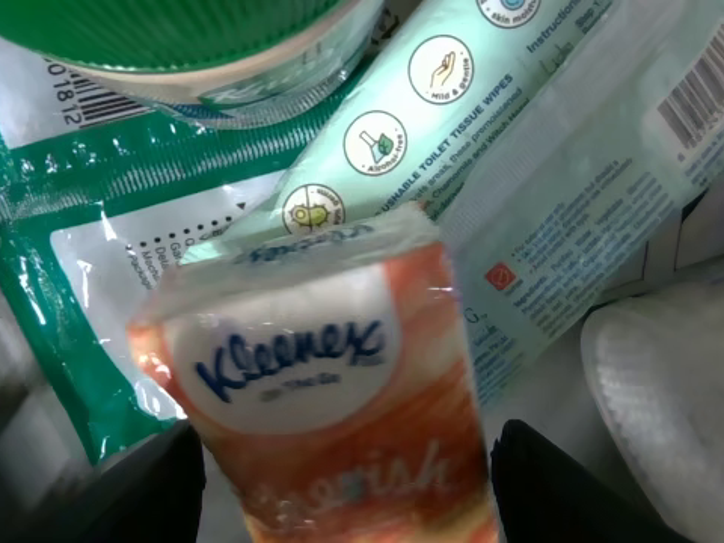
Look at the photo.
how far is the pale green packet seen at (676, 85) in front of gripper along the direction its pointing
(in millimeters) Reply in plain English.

The fingertips would draw level with the pale green packet seen at (676, 85) after a forward move of 41 millimeters.

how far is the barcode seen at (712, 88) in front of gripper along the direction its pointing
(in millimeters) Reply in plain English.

The fingertips would draw level with the barcode seen at (712, 88) after a forward move of 42 millimeters.

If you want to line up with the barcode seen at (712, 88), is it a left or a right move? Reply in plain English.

With the gripper as reference, the barcode seen at (712, 88) sits to the right.

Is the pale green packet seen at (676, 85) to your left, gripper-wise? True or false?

False.

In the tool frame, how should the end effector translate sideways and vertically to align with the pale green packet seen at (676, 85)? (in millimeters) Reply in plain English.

In the gripper's frame, pointing the fingers straight at the pale green packet seen at (676, 85) calls for a shift of 72 millimeters right and 62 millimeters up.

